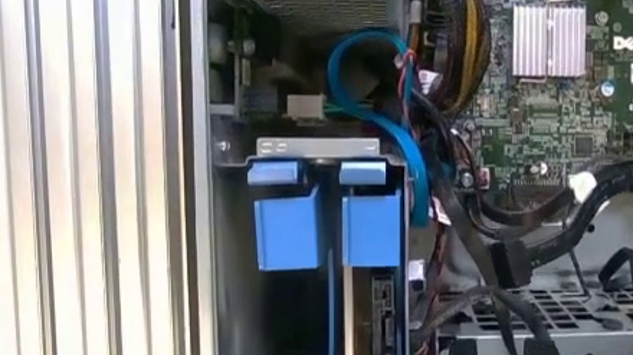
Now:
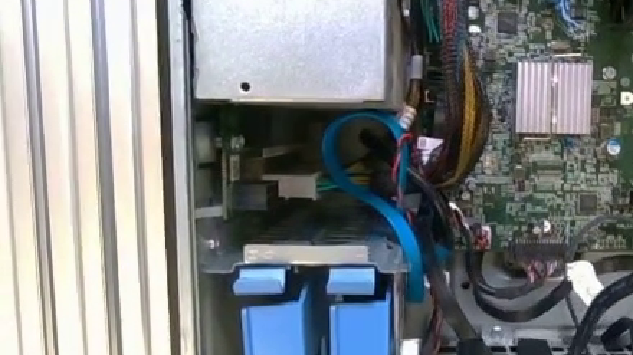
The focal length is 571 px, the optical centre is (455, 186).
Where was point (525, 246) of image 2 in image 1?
[523, 187]
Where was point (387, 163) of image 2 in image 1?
[391, 87]
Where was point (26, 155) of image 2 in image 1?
[25, 104]
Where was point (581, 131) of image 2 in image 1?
[576, 74]
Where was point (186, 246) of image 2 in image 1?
[202, 136]
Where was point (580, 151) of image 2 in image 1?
[575, 94]
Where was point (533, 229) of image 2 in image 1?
[530, 170]
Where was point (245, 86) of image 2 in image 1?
out of view
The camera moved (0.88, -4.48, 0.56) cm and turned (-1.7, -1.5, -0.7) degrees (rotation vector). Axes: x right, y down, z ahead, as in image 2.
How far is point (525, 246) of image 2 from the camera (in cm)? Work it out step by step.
Match in image 1: (523, 187)
Lens distortion: small
Corrected for the turn = (523, 187) rotated by (1.7, 1.5, 0.7) degrees = (538, 171)
Parallax in y = 171 − 246 = -75 px
Pixels from centre = 171 − 186 = -15 px
Depth = (focal length × move down − pixels from centre × move ahead) ÷ parallax = (571 × (-4.48) − (-15) × 0.56) ÷ (-75) = (-2558.08 − (-8.4)) ÷ (-75) = -2549.68 ÷ (-75) = 34.0 cm
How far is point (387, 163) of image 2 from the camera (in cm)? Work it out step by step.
Match in image 1: (391, 87)
Lens distortion: small
Corrected for the turn = (391, 87) rotated by (1.7, 1.5, 0.7) degrees = (407, 69)
Parallax in y = 69 − 163 = -94 px
Pixels from centre = 69 − 186 = -117 px
Depth = (focal length × move down − pixels from centre × move ahead) ÷ parallax = (571 × (-4.48) − (-117) × 0.56) ÷ (-94) = (-2558.08 − (-65.52)) ÷ (-94) = -2492.56 ÷ (-94) = 26.5 cm
